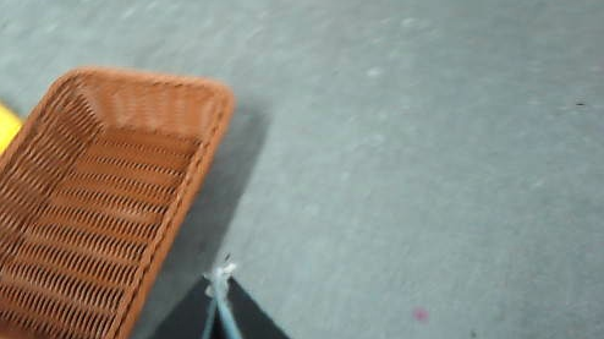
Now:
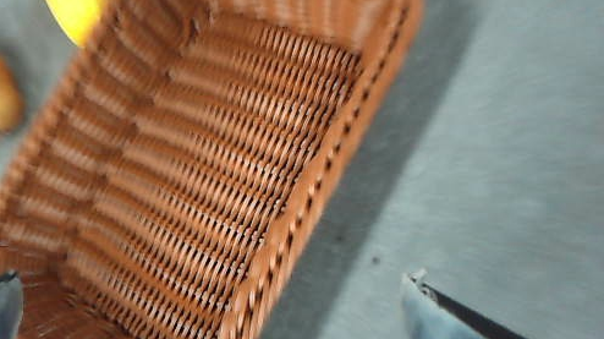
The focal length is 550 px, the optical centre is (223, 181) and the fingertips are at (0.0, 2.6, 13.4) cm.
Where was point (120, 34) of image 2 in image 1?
[38, 138]
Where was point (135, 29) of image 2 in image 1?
[48, 134]
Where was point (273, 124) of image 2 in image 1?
[146, 185]
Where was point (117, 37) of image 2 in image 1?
[36, 139]
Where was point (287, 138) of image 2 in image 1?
[156, 192]
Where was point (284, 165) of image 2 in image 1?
[155, 207]
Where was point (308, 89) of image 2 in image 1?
[169, 162]
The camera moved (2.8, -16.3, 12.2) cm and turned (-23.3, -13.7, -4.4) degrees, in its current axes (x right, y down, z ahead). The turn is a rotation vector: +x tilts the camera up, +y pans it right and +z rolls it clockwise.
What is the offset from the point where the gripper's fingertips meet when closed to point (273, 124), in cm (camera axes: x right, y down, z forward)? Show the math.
In image 1: (146, 185)
Lens distortion: small
With the camera's turn undone = (146, 185) rotated by (23.3, 13.7, 4.4) degrees = (288, -53)
Disparity in y = -53 − 124 = -177 px
Pixels from centre = -53 − 181 = -234 px
Depth = (focal length × move down − pixels from centre × move ahead) / disparity = (550 × (-16.3) − (-234) × 12.2) / (-177) = (-8965 − (-2854.8)) / (-177) = -6110.2 / (-177) = 34.5 cm
Right of the camera = (x − centre x) × depth / focal length = (273 − 223) × 34.5 / 550 = 3.1 cm
Down from the camera = (y − centre y) × depth / focal length = (124 − 181) × 34.5 / 550 = -3.6 cm
From the fingertips = (right, down, depth) − fingertips = (3.1, -3.6, 34.5) − (0.0, 2.6, 13.4) = (3.1, -6.2, 21.1) cm
Between the fingers? no
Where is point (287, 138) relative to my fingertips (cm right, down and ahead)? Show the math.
In image 1: (156, 192)
Lens distortion: small
With the camera's turn undone = (156, 192) rotated by (23.3, 13.7, 4.4) degrees = (298, -44)
Disparity in y = -44 − 138 = -182 px
Pixels from centre = -44 − 181 = -225 px
Depth = (focal length × move down − pixels from centre × move ahead) / disparity = (550 × (-16.3) − (-225) × 12.2) / (-182) = (-8965 − (-2745)) / (-182) = -6220 / (-182) = 34.2 cm
Right of the camera = (x − centre x) × depth / focal length = (287 − 223) × 34.2 / 550 = 4.0 cm
Down from the camera = (y − centre y) × depth / focal length = (138 − 181) × 34.2 / 550 = -2.7 cm
From the fingertips = (right, down, depth) − fingertips = (4.0, -2.7, 34.2) − (0.0, 2.6, 13.4) = (4.0, -5.3, 20.8) cm
Between the fingers? no
